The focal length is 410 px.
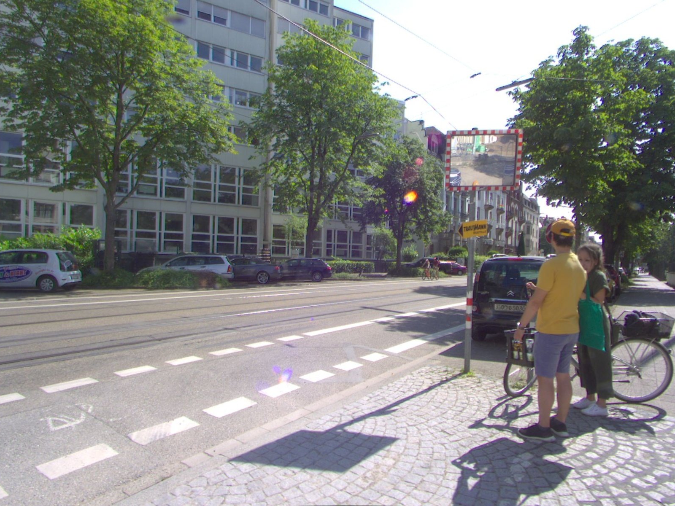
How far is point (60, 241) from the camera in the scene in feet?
68.1

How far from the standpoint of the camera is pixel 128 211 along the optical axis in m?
28.7

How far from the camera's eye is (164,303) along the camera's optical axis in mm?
12289

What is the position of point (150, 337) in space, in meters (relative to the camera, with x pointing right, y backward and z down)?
(-3.26, -7.28, 1.42)

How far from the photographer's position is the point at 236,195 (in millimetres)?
32104

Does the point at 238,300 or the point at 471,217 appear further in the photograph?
the point at 471,217

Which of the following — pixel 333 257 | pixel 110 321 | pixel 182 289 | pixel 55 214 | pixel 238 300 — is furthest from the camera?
pixel 333 257

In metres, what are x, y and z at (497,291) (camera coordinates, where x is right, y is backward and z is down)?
(2.85, -7.31, 0.66)

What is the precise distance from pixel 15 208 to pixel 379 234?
31.6 meters

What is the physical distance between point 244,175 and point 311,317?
24161mm

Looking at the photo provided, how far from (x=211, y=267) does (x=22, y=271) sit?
731 cm

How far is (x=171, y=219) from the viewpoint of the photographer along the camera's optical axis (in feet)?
105

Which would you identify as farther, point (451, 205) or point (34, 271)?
point (451, 205)

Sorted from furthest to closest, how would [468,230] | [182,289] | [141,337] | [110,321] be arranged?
1. [468,230]
2. [182,289]
3. [110,321]
4. [141,337]

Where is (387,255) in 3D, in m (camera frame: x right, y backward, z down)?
(5.58, -45.82, 0.26)

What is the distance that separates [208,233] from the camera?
31247 millimetres

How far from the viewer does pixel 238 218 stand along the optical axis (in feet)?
106

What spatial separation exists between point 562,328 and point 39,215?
113 feet

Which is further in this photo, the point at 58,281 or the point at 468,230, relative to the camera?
the point at 468,230

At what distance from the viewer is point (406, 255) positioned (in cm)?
5013

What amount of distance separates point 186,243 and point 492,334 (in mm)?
26796

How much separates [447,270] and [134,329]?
3653 centimetres

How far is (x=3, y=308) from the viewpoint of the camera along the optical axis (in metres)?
10.4
